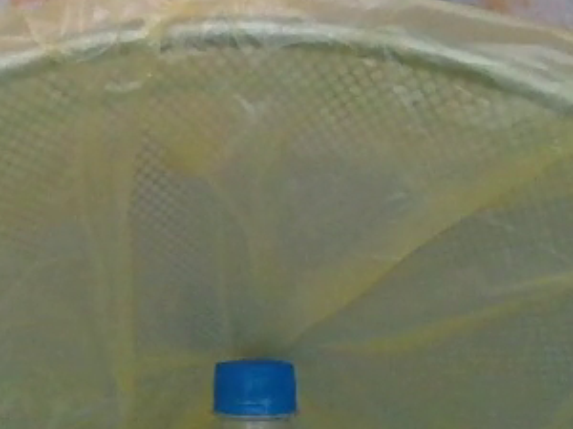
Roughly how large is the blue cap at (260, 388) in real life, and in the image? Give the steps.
Physical size ≈ 2.8 cm
Edges: (214, 388), (295, 388)
Size in pixels = 295 - 214 = 81 px
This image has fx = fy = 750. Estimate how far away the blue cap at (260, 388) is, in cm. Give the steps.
Distance = focal length × physical size / size in pixels = 750 × 2.8 / 81 = 25.9 cm
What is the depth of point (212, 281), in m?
0.235
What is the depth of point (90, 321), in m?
0.232
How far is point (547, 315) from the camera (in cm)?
19.3
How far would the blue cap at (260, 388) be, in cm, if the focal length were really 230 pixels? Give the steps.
Distance = focal length × physical size / size in pixels = 230 × 2.8 / 81 = 8.0 cm
